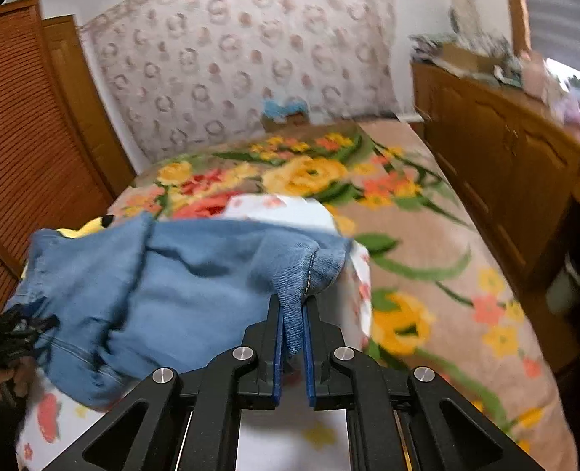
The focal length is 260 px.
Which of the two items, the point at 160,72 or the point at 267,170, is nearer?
the point at 267,170

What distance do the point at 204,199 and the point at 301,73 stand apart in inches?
47.86

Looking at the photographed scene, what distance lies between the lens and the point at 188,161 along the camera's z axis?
1234 millimetres

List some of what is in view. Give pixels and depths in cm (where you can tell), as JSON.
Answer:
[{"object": "floral blanket", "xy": [399, 220], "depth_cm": 61.4}, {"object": "white cover", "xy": [294, 435]}, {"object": "louvred wooden door", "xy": [12, 153]}, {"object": "pants", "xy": [193, 287], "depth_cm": 23.2}]

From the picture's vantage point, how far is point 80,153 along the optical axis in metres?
0.933

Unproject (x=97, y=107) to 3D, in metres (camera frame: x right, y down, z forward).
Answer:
(-1.483, -0.991, 1.439)

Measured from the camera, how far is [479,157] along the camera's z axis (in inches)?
39.41

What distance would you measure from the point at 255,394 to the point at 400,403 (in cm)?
4.5

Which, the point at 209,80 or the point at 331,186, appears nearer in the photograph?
the point at 331,186

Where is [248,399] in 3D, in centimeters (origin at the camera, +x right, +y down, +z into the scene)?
(-1.3, 5.0, 6.8)

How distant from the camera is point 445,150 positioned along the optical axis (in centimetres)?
135.5

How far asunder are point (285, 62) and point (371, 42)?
59.8 centimetres

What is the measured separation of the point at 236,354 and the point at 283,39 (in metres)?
1.865

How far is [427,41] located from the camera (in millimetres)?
1118

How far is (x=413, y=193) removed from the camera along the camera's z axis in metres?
0.692

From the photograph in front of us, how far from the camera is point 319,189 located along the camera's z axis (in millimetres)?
822

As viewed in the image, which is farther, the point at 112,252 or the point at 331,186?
the point at 331,186

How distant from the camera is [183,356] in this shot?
0.180 m
